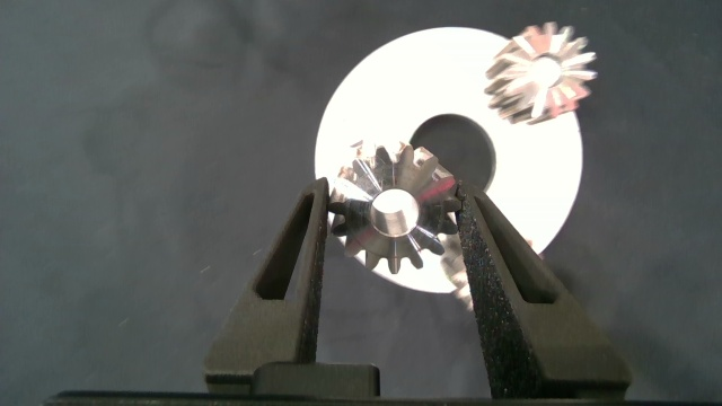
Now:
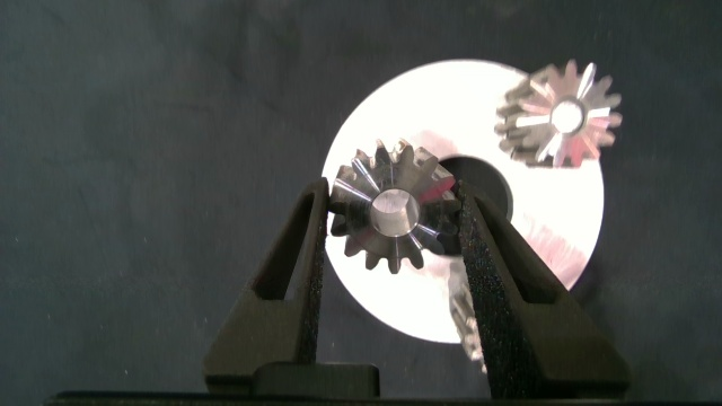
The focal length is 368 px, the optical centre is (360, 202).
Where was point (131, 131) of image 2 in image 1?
[137, 88]
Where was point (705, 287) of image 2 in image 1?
[671, 242]
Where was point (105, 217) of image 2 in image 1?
[108, 171]
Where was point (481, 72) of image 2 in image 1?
[468, 37]
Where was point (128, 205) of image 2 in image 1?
[131, 160]
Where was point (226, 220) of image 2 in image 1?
[227, 175]
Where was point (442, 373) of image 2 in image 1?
[432, 326]
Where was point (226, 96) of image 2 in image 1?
[230, 56]
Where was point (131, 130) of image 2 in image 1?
[137, 87]
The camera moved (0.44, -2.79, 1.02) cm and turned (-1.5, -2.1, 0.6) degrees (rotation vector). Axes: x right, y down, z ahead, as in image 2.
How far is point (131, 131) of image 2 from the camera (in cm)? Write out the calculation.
In image 1: (137, 88)
Lens distortion: small
Without the rotation = (137, 88) rotated by (1.5, 2.1, -0.6) degrees = (152, 82)
Shift in y = 82 - 131 = -49 px
Pixels from centre = 82 - 202 = -120 px
Depth = (focal length * move down - pixels from centre * move ahead) / shift = (368 * (-2.79) - (-120) * 1.02) / (-49) = (-1026.72 - (-122.4)) / (-49) = -904.32 / (-49) = 18.5 cm
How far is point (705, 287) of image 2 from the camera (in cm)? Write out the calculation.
In image 1: (671, 242)
Lens distortion: small
Without the rotation = (671, 242) rotated by (1.5, 2.1, -0.6) degrees = (694, 230)
Shift in y = 230 - 287 = -57 px
Pixels from centre = 230 - 202 = 28 px
Depth = (focal length * move down - pixels from centre * move ahead) / shift = (368 * (-2.79) - 28 * 1.02) / (-57) = (-1026.72 - 28.56) / (-57) = -1055.28 / (-57) = 18.5 cm
